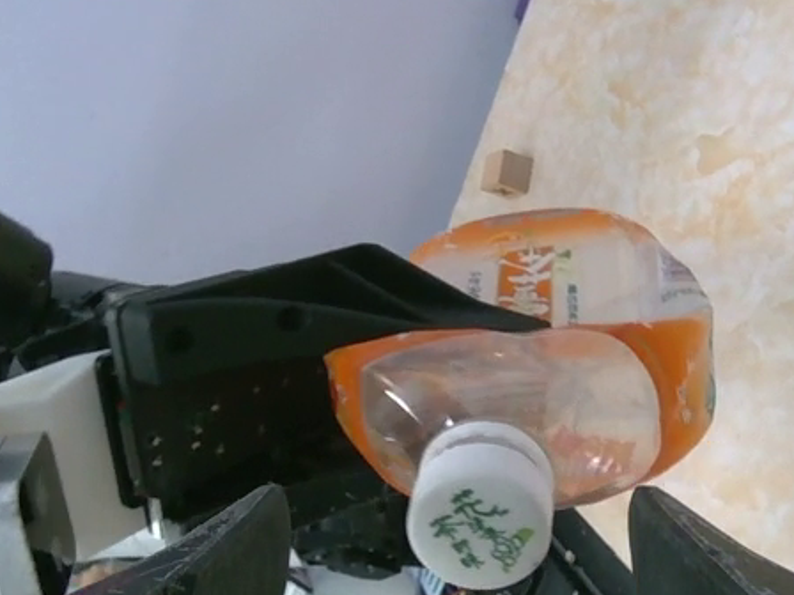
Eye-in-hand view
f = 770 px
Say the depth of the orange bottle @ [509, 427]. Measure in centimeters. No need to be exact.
17cm.
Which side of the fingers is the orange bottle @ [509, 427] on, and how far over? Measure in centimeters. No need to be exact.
1cm to the right.
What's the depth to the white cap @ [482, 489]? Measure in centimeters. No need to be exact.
15cm.
